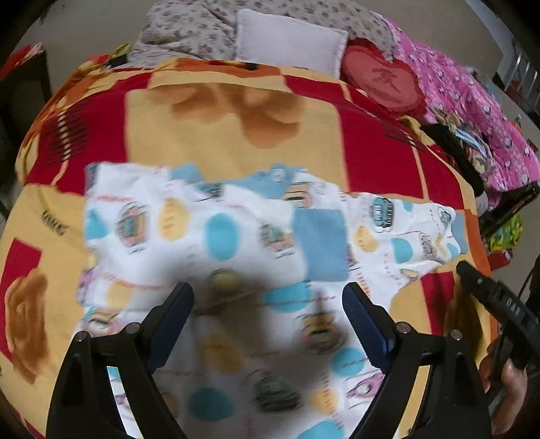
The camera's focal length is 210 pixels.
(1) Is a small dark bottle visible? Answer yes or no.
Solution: no
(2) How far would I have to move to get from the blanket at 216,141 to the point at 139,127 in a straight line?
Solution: 0.094 m
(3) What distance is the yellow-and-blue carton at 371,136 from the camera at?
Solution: not in the image
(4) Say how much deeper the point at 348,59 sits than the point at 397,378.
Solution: 0.511 m
